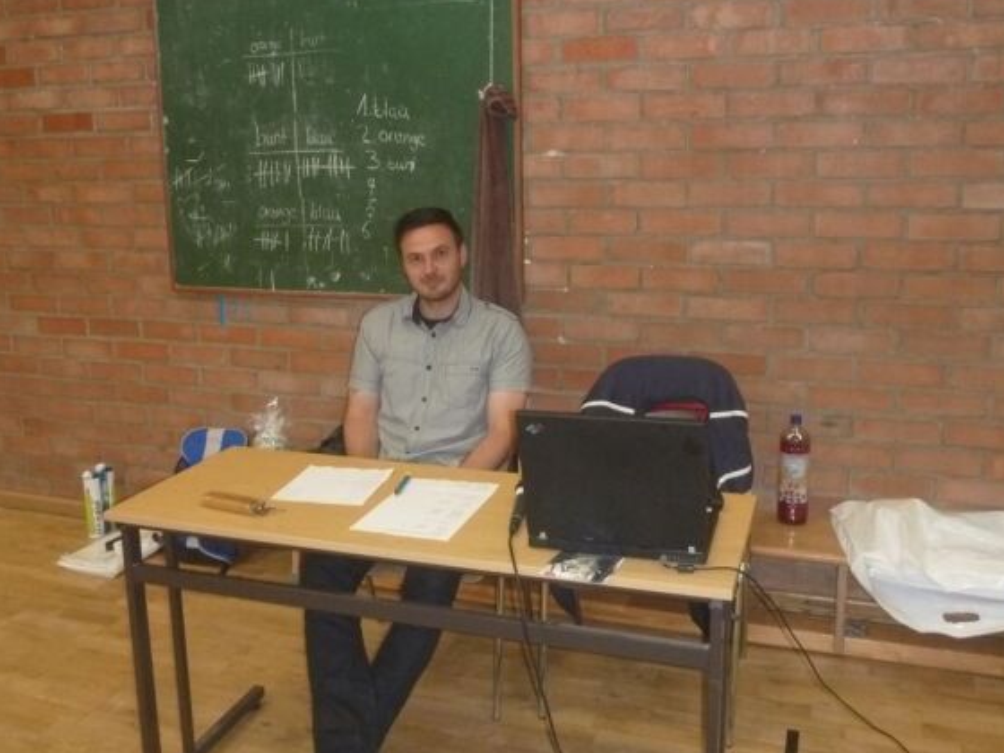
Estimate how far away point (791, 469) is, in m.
2.835
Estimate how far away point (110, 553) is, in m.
3.701
